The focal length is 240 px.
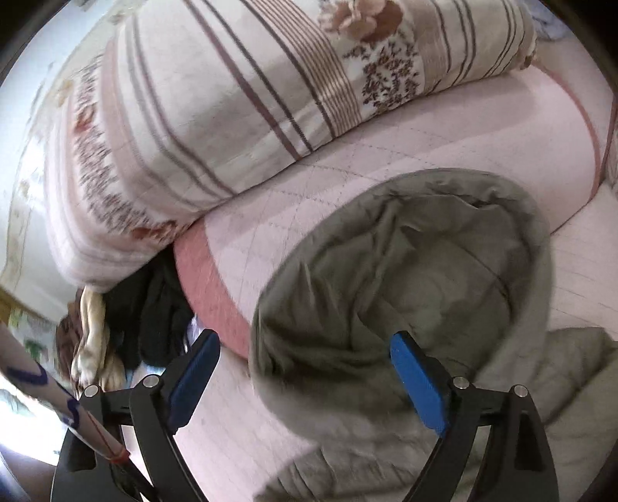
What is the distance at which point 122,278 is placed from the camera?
11.13 inches

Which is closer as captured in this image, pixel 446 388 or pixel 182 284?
pixel 446 388

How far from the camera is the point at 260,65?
0.12 m

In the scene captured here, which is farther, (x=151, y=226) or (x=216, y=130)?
(x=151, y=226)

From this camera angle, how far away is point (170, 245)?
0.30 metres

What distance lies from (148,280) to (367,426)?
381 millimetres

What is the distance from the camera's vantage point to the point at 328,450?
0.659ft

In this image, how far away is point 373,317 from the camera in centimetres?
16.4

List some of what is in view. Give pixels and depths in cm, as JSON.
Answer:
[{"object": "hood", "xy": [406, 278], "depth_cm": 16.8}, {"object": "striped floral pillow", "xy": [240, 97], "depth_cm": 13.1}]

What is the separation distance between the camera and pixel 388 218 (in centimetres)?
13.6

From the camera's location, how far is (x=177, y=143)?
145 millimetres

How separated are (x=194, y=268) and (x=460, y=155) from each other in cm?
30.7

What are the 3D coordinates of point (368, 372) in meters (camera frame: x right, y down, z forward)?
(0.049, 0.082, 0.167)

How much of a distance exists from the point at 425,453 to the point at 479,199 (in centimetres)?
22.1

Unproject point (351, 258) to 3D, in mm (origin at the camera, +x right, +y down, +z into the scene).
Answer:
(25, -4, 128)

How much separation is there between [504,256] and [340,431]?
0.605 ft

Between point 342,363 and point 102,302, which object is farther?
point 102,302

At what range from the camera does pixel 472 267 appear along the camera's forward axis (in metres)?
0.16
